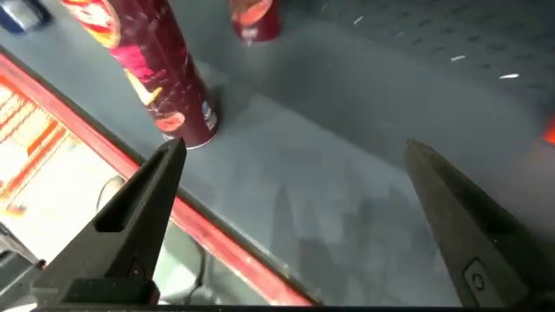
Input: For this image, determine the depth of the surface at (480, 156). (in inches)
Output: Approx. 11.4 inches.
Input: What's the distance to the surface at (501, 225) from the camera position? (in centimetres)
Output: Approx. 8.0 centimetres.
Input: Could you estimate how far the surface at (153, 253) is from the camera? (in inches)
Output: Approx. 3.5 inches.
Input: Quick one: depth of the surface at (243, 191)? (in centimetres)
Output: Approx. 28.4 centimetres.
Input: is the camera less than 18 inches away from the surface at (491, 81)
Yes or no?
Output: Yes.
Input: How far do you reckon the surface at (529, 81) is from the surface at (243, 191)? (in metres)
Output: Approx. 0.342 metres.
